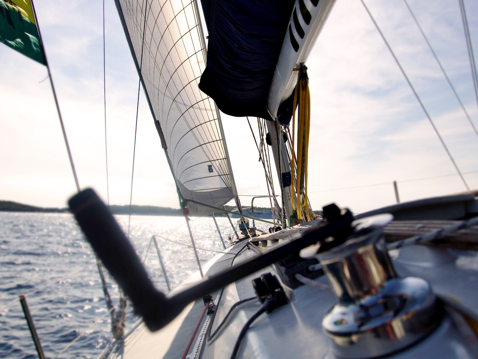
Operator: Could you check which is nearer to the camera, the coiled yellow rope located at (301, 149) or the point at (401, 314)?
A) the coiled yellow rope located at (301, 149)
B) the point at (401, 314)
Robot: B
Operator: Determine whether the point at (394, 295) is located at a distance greater than 0.56 metres from the camera.
A) Yes
B) No
Robot: B
Operator: What depth does the camera see the black winch handle located at (181, 297) at?
A) 0.10 metres
B) 0.42 metres
C) 0.20 metres
D) 0.88 metres
Robot: B
Operator: From where this photo was taken, how far away is the point at (367, 335)?
A) 0.27 metres
B) 0.44 metres
Robot: B
